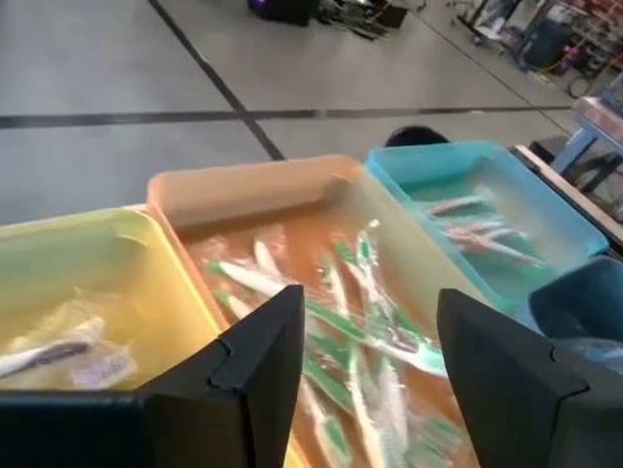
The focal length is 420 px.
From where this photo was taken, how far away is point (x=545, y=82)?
5.15 m

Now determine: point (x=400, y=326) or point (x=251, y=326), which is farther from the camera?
point (x=400, y=326)

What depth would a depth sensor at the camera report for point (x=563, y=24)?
5.02 m

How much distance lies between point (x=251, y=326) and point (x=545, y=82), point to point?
6.18 m

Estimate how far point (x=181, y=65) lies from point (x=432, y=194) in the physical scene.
2.13 m

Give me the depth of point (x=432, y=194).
0.50 m

